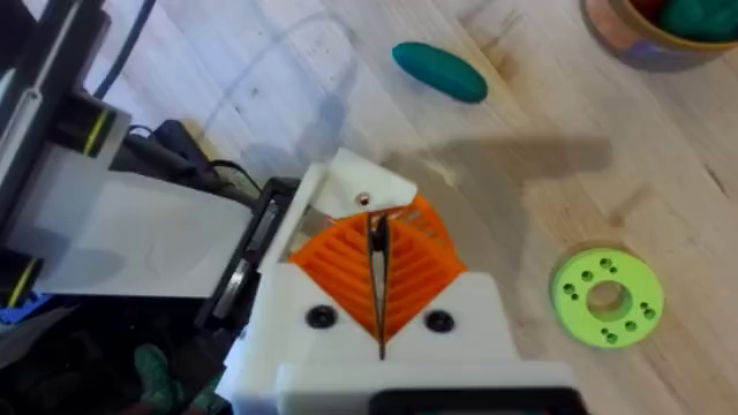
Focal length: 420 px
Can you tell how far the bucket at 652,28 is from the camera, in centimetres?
27.3 centimetres from the camera.
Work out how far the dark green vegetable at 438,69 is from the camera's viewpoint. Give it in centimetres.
36.6 centimetres or so.
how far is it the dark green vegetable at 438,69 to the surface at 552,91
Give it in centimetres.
Estimated: 10.7 centimetres.
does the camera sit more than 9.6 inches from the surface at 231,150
Yes.
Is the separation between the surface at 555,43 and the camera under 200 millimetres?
No.
